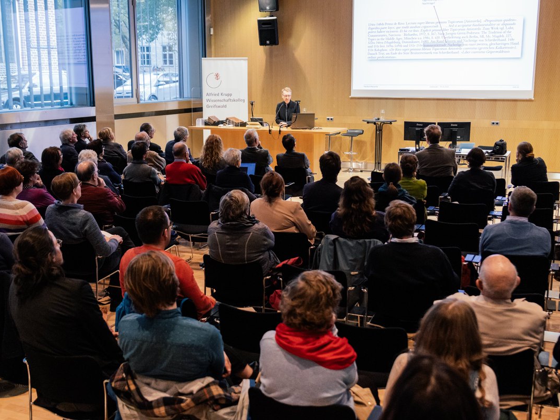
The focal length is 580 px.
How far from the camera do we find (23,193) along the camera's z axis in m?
5.05

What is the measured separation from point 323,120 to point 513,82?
391cm

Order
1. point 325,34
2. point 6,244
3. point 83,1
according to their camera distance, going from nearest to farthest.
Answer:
point 6,244 < point 83,1 < point 325,34

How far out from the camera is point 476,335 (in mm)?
1844

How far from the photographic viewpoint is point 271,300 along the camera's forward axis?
3.88m

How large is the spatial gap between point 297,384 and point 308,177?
5.78 meters

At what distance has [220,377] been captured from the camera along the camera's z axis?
2.38m

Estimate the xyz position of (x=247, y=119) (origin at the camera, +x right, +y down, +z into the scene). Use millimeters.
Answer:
(-729, -2015, 12975)

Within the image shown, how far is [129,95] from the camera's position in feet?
39.2

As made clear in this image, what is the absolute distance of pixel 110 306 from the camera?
4769 millimetres

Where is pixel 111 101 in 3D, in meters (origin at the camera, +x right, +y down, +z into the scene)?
(-3.25, -2.08, 11.10)

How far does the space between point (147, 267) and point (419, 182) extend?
3.97 m

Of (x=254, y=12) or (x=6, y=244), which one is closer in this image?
(x=6, y=244)

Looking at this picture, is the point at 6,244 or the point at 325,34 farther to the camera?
the point at 325,34

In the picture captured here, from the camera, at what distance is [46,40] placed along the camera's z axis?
32.1 feet

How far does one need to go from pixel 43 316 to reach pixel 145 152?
4.35 m

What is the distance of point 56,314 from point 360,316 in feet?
6.32

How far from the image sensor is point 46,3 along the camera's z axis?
965cm

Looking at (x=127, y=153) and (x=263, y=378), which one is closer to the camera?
(x=263, y=378)

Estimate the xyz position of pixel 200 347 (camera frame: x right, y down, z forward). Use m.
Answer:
(-0.31, 0.53, 2.24)

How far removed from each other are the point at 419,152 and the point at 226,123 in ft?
17.5

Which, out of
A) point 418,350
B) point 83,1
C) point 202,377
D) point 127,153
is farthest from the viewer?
point 83,1

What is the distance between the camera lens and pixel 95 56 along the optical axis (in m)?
10.6
